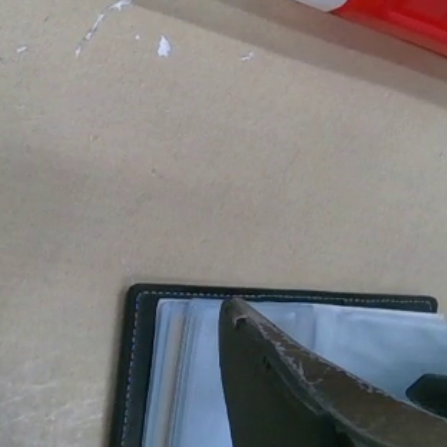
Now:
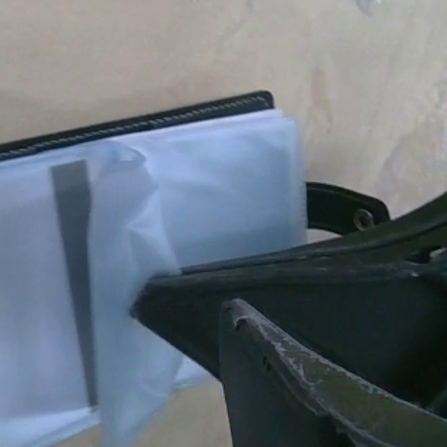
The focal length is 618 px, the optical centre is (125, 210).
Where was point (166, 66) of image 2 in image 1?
[413, 204]
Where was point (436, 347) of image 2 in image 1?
out of view
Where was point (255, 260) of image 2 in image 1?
moved
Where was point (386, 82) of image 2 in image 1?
out of view
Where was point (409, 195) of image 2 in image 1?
out of view
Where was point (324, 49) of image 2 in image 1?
out of view
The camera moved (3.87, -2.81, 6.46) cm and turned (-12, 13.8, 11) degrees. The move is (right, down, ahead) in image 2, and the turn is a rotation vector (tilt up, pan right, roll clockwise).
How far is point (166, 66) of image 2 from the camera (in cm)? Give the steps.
In image 1: (413, 204)
Lens distortion: small
Without the rotation = (413, 204) rotated by (12, -13.8, -11) degrees = (236, 39)
Parallax in x = 236 - 166 = 70 px
Pixels from centre = 236 - 125 = 111 px
Depth = (focal length * move right - pixels from centre * move ahead) / parallax = (618 * 3.87 - 111 * 6.46) / 70 = (2391.66 - 717.06) / 70 = 1674.6 / 70 = 23.9 cm
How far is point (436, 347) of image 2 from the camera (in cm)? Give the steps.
In image 1: out of view, so can't triangulate
Depth ≈ 16.0 cm
